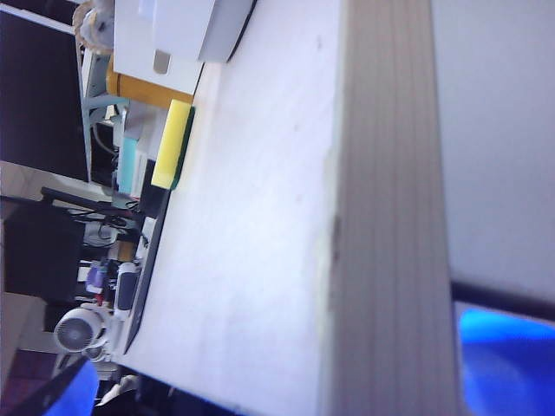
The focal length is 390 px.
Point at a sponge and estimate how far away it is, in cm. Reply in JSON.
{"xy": [178, 126], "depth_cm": 50.5}
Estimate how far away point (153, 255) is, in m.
0.647
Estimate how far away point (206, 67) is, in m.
0.510
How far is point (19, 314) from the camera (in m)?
5.157
